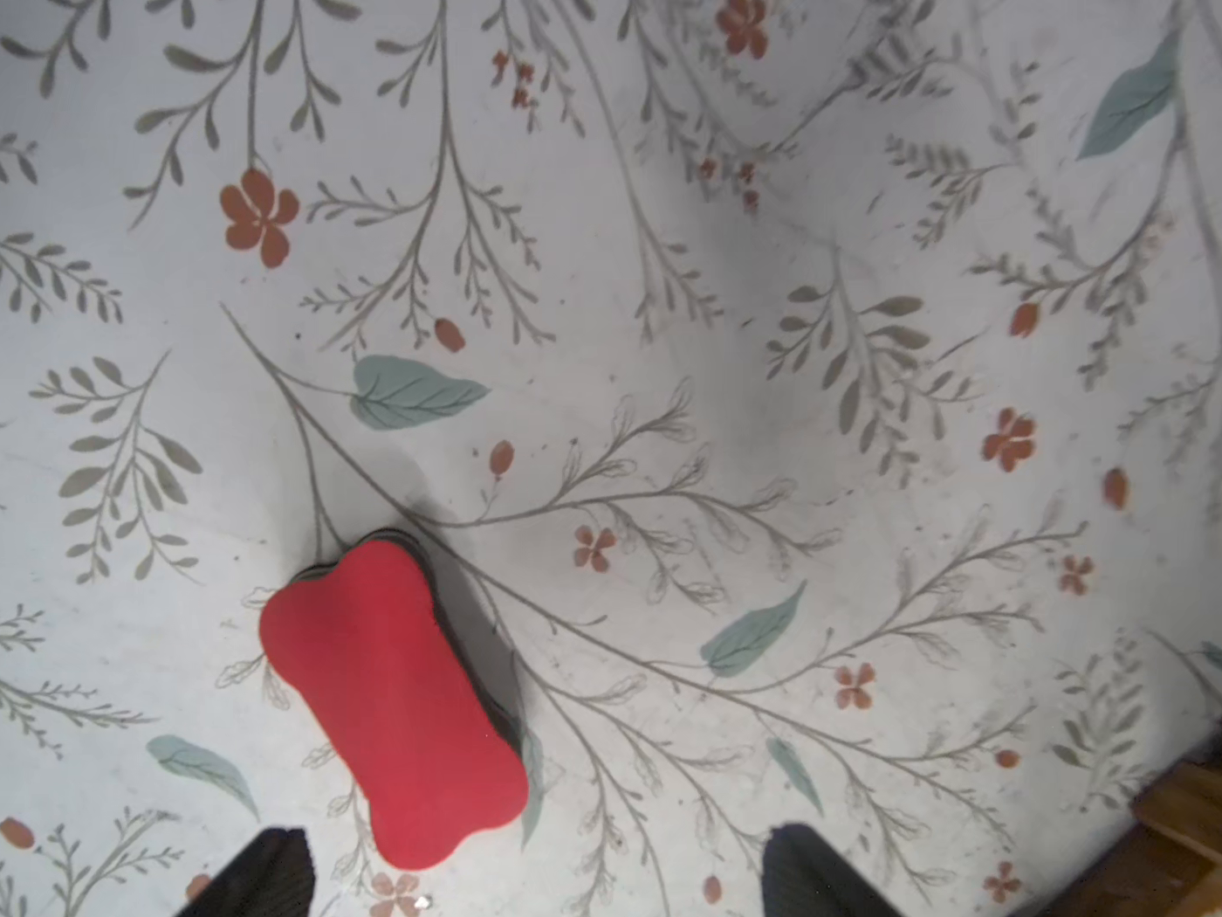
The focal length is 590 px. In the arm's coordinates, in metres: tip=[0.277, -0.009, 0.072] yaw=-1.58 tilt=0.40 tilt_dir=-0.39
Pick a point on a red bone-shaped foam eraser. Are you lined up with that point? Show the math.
Red bone-shaped foam eraser: pixel (356, 642)
Going straight down, the gripper lands at: (500, 741)
Gap right in the picture ≈ -0.031 m
Gap up in the picture ≈ 0.024 m
Picture right, in the arm's axes = (cos(yaw), sin(yaw)) = (cos(-1.58), sin(-1.58)) = (-0.009, -1.000)
Picture up, in the arm's axes = (-sin(yaw), cos(yaw)) = (1.000, -0.009)
Move = gap right · picture right + gap up · picture up = -0.031 · (-0.009, -1.000) + 0.024 · (1.000, -0.009) = (0.024, 0.031) m
Goal = tip + move = (0.277, -0.009) + (0.024, 0.031) = (0.301, 0.022) m
Distance to move = √(0.024² + 0.031²) = 0.039 m
Lined up (within 0.02 m)? 0.039 ≥ 0.02, so no
